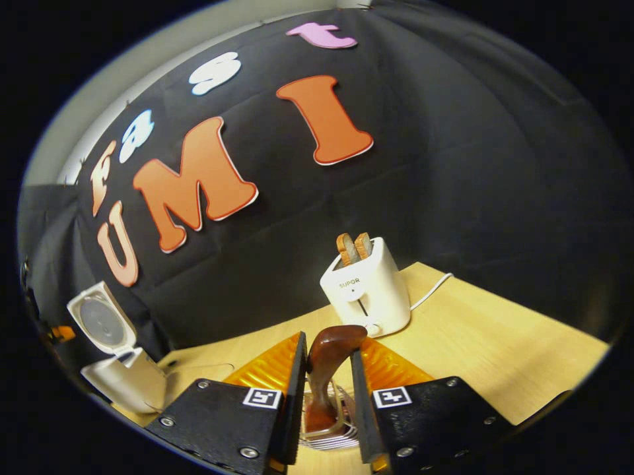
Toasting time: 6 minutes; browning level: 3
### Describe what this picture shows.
A wide-angle view past a gripper with orange fingers shows a white toaster holding bread on a light wooden table, with colourful letters on a black backdrop behind it.

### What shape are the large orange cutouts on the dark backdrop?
They are shaped like capital letters.

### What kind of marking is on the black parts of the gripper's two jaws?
Each has a square black-and-white marker on it.

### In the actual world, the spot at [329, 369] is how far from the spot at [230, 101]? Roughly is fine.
27 inches

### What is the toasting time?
The toasting time is 6 minutes.

